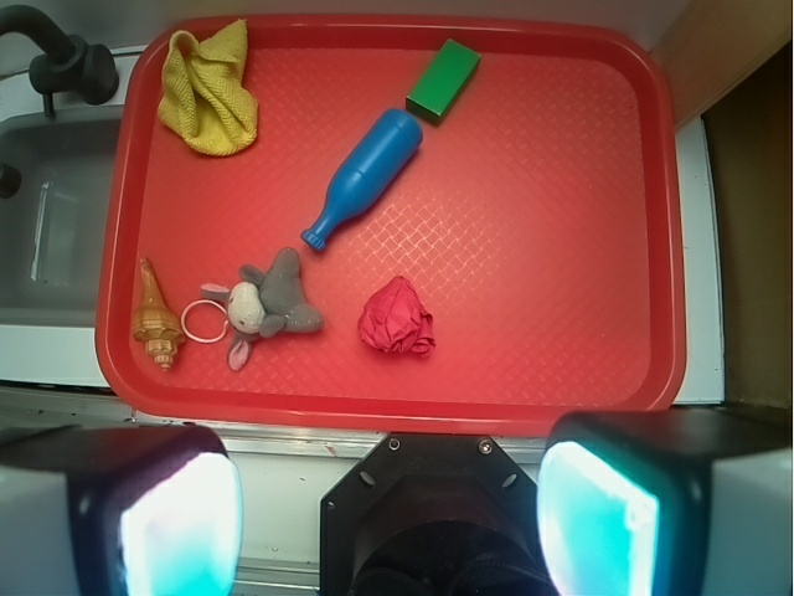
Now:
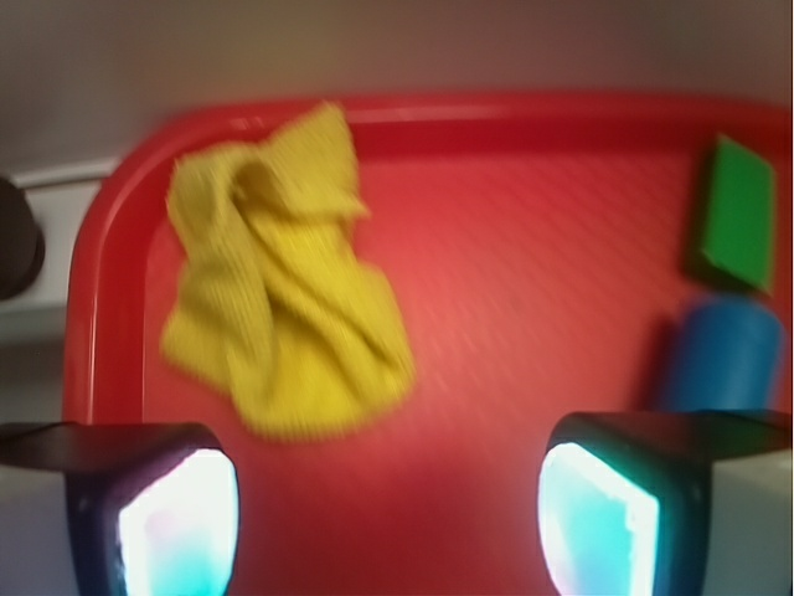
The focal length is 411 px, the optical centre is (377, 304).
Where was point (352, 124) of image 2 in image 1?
[249, 28]
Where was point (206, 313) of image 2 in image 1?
[171, 92]
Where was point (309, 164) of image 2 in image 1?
[221, 43]
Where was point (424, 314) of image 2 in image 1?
[269, 114]
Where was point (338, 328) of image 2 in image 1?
[221, 107]
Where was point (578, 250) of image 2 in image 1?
[349, 92]
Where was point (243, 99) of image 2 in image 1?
[205, 16]
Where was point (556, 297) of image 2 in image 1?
[332, 112]
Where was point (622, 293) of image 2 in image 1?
[366, 114]
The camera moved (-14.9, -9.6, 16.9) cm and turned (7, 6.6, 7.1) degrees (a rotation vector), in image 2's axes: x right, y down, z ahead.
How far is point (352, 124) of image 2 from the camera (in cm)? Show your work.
In image 1: (249, 28)
Lens distortion: too large to triangulate
Depth by eye ≈ 14.1 cm
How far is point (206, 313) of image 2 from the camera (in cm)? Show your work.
In image 1: (171, 92)
Lens distortion: too large to triangulate
Depth by eye ≈ 10.3 cm
